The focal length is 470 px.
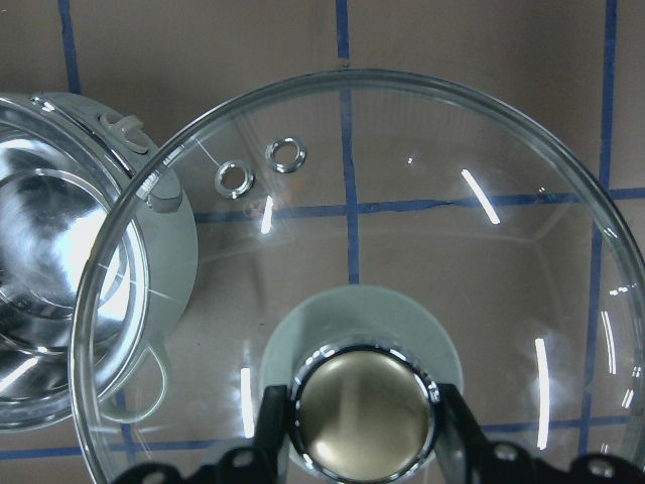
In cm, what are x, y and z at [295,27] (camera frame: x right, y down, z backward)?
(-2.9, -18.4, -40.6)

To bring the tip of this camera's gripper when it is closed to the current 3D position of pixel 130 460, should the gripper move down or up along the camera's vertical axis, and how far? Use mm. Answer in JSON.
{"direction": "down", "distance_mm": 127}

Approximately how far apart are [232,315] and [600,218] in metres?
0.340

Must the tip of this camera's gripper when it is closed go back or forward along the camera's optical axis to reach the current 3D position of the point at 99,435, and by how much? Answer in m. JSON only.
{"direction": "forward", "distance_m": 0.038}

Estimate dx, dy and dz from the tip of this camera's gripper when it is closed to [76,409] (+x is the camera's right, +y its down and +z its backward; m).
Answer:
(-0.118, 0.012, -0.037)

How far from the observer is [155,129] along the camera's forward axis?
0.422 m

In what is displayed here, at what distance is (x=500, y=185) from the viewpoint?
1.367 ft

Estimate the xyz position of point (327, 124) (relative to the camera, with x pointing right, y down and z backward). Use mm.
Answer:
(-1, -88, -359)

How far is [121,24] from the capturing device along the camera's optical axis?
40.6 centimetres

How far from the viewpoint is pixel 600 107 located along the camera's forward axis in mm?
419

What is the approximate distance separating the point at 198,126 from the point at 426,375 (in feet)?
0.445

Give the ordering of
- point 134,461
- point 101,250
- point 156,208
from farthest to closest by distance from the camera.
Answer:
point 134,461 > point 156,208 > point 101,250

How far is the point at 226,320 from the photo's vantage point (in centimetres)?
45.1

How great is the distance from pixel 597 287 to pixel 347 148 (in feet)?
0.904

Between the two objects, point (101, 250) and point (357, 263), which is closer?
point (101, 250)

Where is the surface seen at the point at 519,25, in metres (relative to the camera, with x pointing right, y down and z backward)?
(0.167, -0.186, -0.406)

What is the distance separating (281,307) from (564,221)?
0.278m

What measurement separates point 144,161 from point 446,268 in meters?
0.282

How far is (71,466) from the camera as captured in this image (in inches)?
19.11

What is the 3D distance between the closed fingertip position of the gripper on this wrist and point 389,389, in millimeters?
30

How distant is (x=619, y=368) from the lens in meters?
0.464

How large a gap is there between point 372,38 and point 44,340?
0.390 meters

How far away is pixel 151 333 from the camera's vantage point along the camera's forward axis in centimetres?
35.0

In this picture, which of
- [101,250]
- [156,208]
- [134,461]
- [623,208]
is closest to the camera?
[101,250]

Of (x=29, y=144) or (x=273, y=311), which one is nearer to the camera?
(x=29, y=144)

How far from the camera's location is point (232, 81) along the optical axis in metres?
0.414

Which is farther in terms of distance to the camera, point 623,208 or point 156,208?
point 623,208
